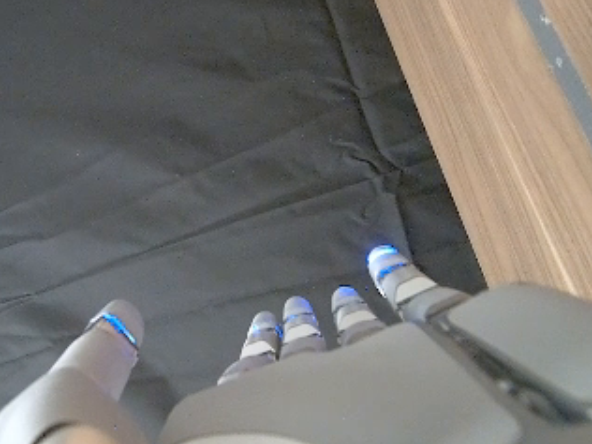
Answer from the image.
Say the depth of the surface at [135, 238]. Write numbers in words. Answer: six hundred twenty-eight millimetres
how far apart the surface at [568, 235] and the surface at [403, 12]
Write numbers in words. Answer: two hundred ninety-four millimetres
Is the surface at [403, 12] nearer the camera than the surface at [304, 266], or is it the reverse? Answer: the surface at [403, 12]
More than 240 millimetres between the camera and the surface at [463, 225]? Answer: yes
Say the depth of the surface at [355, 107]. Write numbers in words. Answer: six hundred nine millimetres
What is the distance between the camera and the surface at [568, 235]? Write numbers in words. Answer: three hundred fifteen millimetres
